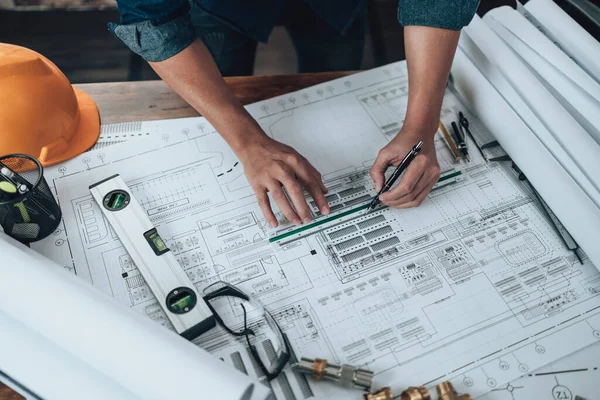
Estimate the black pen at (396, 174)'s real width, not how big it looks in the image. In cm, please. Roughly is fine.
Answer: Close to 1cm.
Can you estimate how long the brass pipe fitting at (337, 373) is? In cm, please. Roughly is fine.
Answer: It comes to about 10cm.
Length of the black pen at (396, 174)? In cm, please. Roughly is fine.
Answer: Roughly 13cm at its longest.
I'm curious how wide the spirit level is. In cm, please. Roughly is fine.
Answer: About 5cm, judging by the image.
